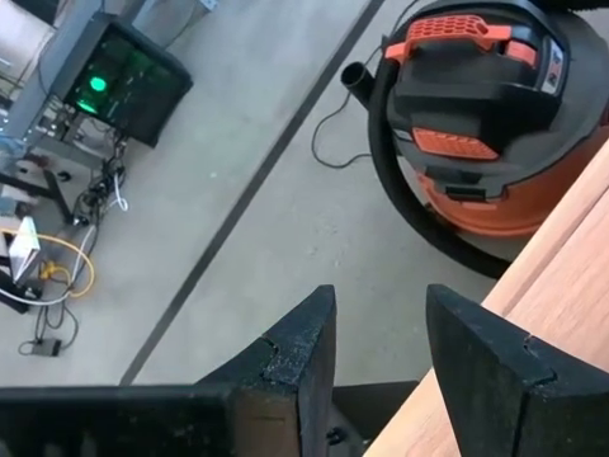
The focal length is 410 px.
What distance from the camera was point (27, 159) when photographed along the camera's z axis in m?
2.774

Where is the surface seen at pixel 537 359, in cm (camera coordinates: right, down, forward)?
(3.7, 2.1, 6.2)

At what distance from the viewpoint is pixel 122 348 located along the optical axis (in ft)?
6.431

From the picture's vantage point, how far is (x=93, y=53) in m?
1.989

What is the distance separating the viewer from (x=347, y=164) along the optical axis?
151.9cm

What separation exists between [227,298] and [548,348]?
1.654 m

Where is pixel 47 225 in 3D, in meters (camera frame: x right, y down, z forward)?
(-1.570, -0.019, 2.665)

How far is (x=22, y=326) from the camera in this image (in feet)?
8.436

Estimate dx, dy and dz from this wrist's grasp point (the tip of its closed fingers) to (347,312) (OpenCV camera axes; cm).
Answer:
(12.1, 25.6, 123.1)

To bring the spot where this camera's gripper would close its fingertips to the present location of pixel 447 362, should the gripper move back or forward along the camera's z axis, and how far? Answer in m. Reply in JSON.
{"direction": "back", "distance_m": 0.021}

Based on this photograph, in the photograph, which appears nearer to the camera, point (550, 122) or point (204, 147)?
point (550, 122)

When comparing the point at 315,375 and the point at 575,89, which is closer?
the point at 315,375

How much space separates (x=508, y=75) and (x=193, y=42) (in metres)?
2.140

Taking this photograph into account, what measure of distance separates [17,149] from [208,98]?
1035 millimetres

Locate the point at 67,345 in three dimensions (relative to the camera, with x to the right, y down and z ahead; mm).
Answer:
(-1219, 609, 2229)

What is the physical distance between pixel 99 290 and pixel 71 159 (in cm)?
75.4

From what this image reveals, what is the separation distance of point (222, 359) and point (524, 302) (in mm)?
1529

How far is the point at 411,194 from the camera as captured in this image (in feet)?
3.300

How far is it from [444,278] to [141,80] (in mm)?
1801

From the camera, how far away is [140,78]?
214.0cm

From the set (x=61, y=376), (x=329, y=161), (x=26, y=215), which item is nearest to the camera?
(x=329, y=161)

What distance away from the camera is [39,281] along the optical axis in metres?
2.542

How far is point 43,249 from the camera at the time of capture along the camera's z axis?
2.551m

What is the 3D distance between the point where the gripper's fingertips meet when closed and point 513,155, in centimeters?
75.3

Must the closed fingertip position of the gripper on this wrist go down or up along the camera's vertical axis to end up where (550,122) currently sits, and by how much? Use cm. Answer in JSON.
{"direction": "up", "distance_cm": 21.5}

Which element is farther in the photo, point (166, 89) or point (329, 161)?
point (166, 89)

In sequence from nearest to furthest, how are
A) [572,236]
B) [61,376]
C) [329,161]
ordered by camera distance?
[572,236] → [329,161] → [61,376]
